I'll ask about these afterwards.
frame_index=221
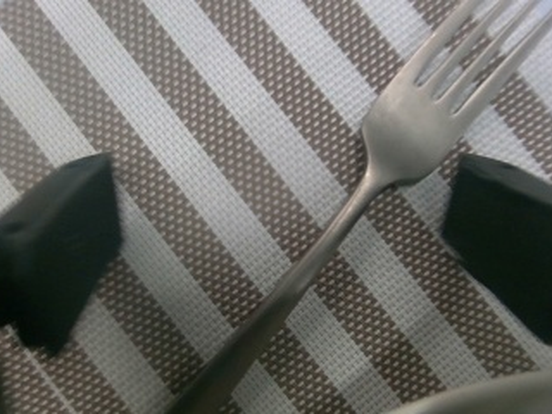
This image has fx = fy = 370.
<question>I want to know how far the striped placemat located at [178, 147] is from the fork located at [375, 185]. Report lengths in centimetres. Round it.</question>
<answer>5 centimetres</answer>
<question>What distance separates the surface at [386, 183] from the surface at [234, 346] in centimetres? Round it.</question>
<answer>6 centimetres</answer>
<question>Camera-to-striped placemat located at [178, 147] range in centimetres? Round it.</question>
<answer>10 centimetres</answer>
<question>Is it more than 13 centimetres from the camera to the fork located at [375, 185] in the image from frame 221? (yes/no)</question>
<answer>no</answer>
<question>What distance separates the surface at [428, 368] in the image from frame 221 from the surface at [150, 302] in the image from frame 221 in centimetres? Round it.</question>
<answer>7 centimetres</answer>
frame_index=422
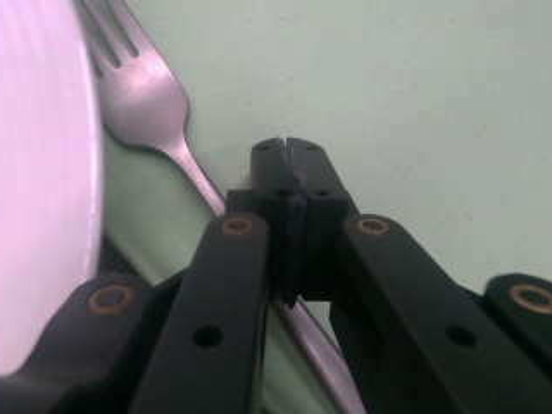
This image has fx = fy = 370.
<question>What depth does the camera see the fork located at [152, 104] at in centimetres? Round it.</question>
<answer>10 centimetres</answer>
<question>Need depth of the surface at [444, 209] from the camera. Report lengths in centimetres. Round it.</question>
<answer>12 centimetres</answer>
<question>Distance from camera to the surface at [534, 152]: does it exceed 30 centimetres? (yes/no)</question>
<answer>no</answer>
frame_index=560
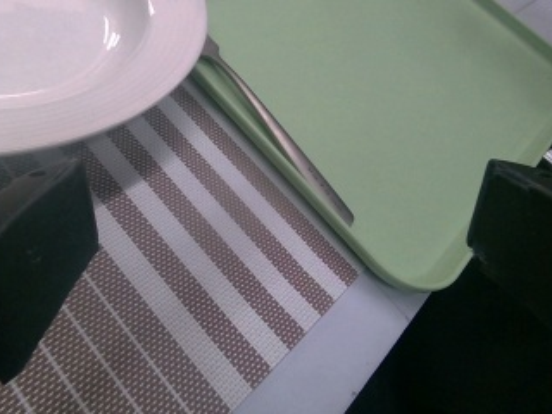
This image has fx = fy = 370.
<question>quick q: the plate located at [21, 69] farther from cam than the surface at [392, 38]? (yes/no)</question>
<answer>no</answer>
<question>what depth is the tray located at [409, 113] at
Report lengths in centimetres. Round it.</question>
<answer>27 centimetres</answer>
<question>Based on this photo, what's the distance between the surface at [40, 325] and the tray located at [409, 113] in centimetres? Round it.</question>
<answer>26 centimetres</answer>
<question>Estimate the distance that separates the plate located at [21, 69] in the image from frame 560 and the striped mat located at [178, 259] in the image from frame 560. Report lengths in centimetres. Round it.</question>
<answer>12 centimetres</answer>
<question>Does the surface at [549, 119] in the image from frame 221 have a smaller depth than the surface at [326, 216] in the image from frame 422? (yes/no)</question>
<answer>no</answer>
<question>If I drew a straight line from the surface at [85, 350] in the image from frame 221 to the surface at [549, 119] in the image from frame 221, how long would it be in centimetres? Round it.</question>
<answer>14 centimetres</answer>
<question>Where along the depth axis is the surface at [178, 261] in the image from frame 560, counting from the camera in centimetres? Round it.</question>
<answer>16 centimetres</answer>
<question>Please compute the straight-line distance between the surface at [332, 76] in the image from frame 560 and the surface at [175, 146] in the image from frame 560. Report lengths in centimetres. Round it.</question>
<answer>13 centimetres</answer>
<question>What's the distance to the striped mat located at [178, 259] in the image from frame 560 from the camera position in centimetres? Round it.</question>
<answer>16 centimetres</answer>
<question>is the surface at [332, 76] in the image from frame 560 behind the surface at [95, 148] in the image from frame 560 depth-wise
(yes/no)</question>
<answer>yes</answer>
